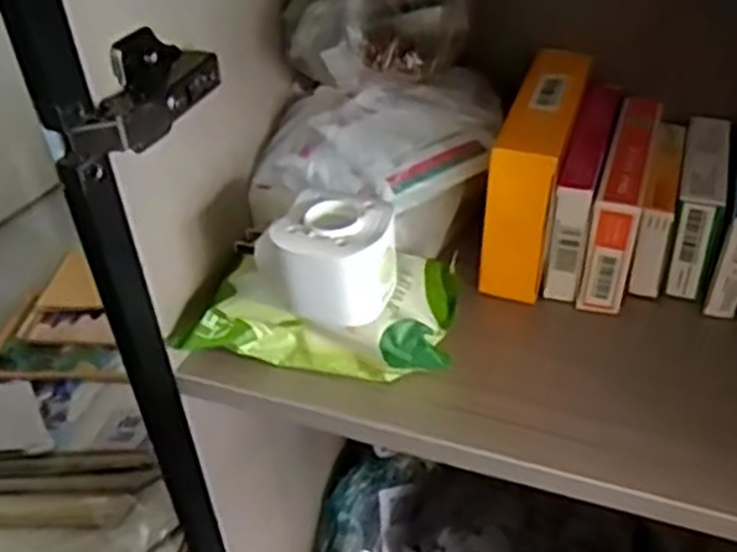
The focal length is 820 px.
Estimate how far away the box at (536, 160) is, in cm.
52.5
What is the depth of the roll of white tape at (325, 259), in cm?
42.4
